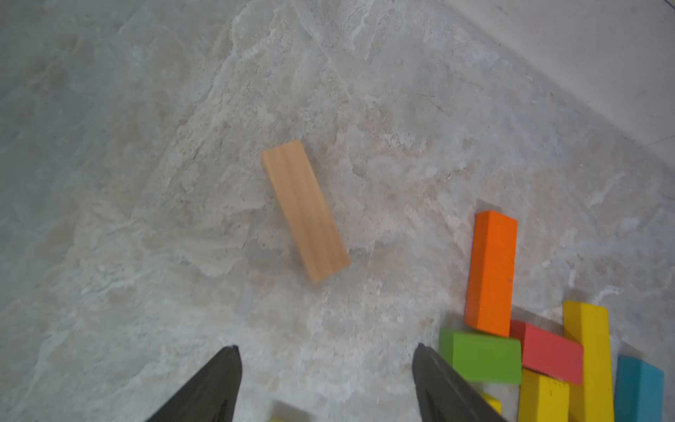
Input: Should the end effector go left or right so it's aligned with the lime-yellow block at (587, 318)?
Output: Right.
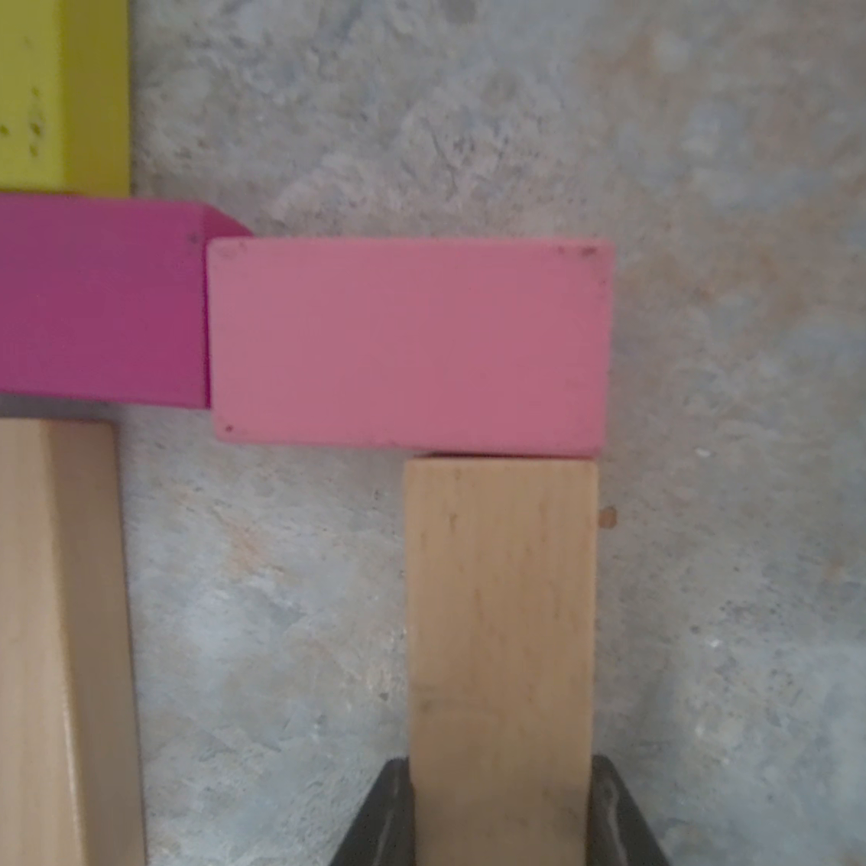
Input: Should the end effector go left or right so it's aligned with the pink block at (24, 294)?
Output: Left.
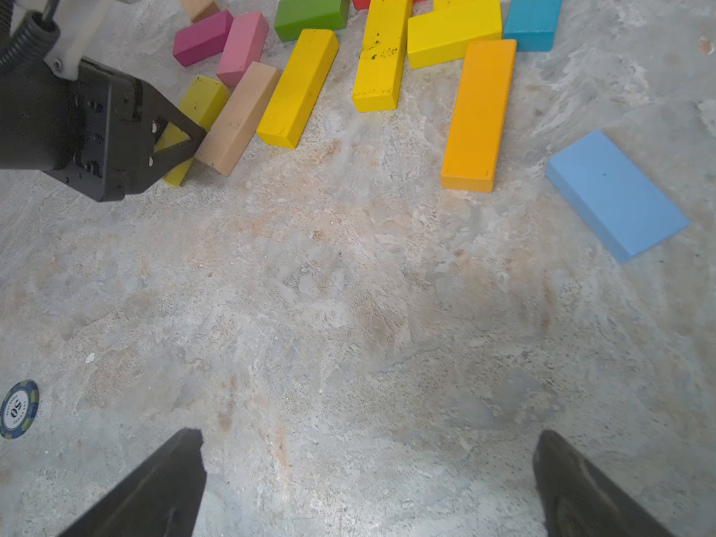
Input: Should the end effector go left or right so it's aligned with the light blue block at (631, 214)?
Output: Right.
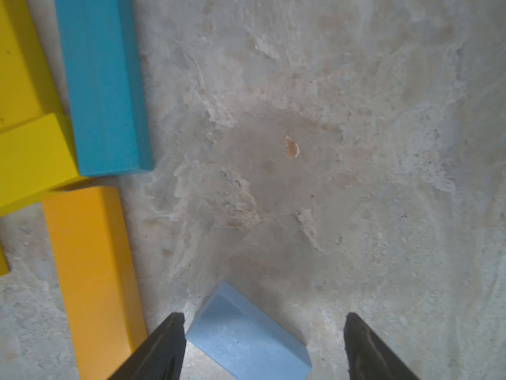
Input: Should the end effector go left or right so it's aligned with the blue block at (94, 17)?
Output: Left.
